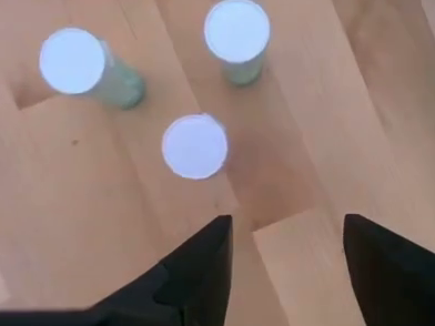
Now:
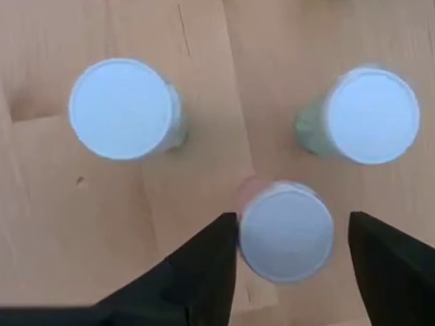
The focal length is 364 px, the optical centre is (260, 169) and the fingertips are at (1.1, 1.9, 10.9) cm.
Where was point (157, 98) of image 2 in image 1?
[94, 50]
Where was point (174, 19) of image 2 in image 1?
[118, 10]
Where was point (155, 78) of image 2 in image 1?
[91, 37]
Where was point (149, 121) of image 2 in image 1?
[91, 66]
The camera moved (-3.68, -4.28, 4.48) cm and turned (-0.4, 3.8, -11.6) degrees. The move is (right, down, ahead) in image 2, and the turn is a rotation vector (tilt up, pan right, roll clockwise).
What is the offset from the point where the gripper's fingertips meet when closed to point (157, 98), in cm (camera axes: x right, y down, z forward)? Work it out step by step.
Match in image 1: (94, 50)
Lens distortion: small
Corrected for the turn = (94, 50) rotated by (0.4, -3.8, 11.6) degrees = (93, 9)
Parallax in y = 9 − 98 = -89 px
Pixels from centre = 9 − 169 = -160 px
Depth = (focal length × move down − pixels from centre × move ahead) / parallax = (364 × (-4.28) − (-160) × 4.48) / (-89) = (-1557.92 − (-716.8)) / (-89) = -841.12 / (-89) = 9.5 cm
Right of the camera = (x − centre x) × depth / focal length = (157 − 260) × 9.5 / 364 = -2.7 cm
Down from the camera = (y − centre y) × depth / focal length = (98 − 169) × 9.5 / 364 = -1.9 cm
From the fingertips = (right, down, depth) − fingertips = (-2.7, -1.9, 9.5) − (1.1, 1.9, 10.9) = (-3.8, -3.8, -1.4) cm
Would the fingertips close on that exact spot? no
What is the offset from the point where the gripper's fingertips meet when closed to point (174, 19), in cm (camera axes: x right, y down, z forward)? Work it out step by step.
Match in image 1: (118, 10)
Lens distortion: small
Corrected for the turn = (118, 10) rotated by (0.4, -3.8, 11.6) degrees = (126, -26)
Parallax in x = 126 − 174 = -48 px
Pixels from centre = 126 − 260 = -134 px
Depth = (focal length × move right − pixels from centre × move ahead) / parallax = (364 × (-3.68) − (-134) × 4.48) / (-48) = (-1339.52 − (-600.32)) / (-48) = -739.2 / (-48) = 15.4 cm
Right of the camera = (x − centre x) × depth / focal length = (174 − 260) × 15.4 / 364 = -3.6 cm
Down from the camera = (y − centre y) × depth / focal length = (19 − 169) × 15.4 / 364 = -6.3 cm
From the fingertips = (right, down, depth) − fingertips = (-3.6, -6.3, 15.4) − (1.1, 1.9, 10.9) = (-4.7, -8.2, 4.5) cm
Would the fingertips close on that exact spot? no
